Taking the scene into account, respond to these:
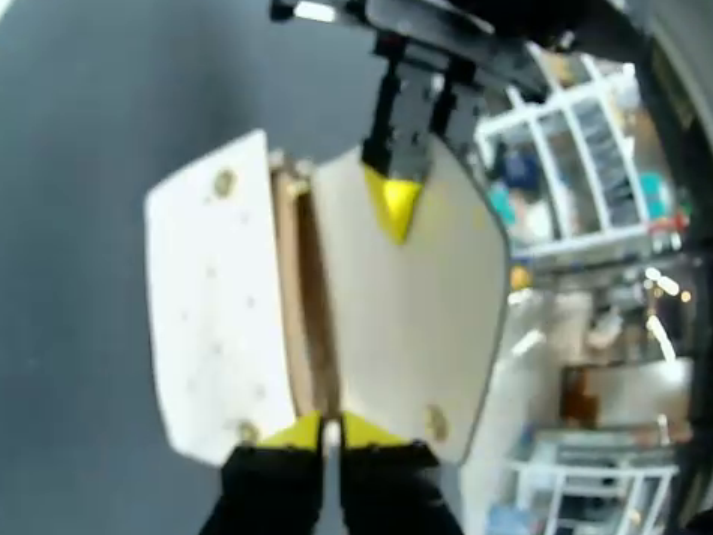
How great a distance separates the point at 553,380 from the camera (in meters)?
3.719

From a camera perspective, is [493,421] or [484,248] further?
[493,421]

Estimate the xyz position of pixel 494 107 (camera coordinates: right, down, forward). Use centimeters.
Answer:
(161.4, -185.8, 312.6)

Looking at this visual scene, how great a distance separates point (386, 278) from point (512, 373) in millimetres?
3262

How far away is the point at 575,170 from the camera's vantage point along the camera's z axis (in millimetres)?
2415

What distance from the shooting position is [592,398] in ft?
10.138

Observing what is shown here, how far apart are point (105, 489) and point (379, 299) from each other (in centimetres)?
25.8

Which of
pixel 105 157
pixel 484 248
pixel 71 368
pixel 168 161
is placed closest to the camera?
pixel 484 248

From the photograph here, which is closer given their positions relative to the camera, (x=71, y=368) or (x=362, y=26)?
(x=362, y=26)

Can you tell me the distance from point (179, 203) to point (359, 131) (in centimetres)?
30.6

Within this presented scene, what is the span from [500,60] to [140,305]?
0.279m

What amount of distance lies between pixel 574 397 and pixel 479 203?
15.165 feet

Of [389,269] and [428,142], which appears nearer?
[428,142]

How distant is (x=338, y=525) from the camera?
0.285m

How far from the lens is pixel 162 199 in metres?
0.214

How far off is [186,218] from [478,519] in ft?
10.646

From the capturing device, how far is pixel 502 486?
8.177 feet

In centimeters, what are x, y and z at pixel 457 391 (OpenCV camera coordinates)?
(4.7, 5.6, 13.5)

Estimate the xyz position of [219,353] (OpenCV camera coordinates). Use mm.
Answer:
(-87, 55, 186)

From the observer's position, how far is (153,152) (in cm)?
23.2

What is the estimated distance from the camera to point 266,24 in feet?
1.160

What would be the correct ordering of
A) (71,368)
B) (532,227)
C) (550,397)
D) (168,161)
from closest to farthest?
(71,368) → (168,161) → (532,227) → (550,397)

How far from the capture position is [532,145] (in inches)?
100.53
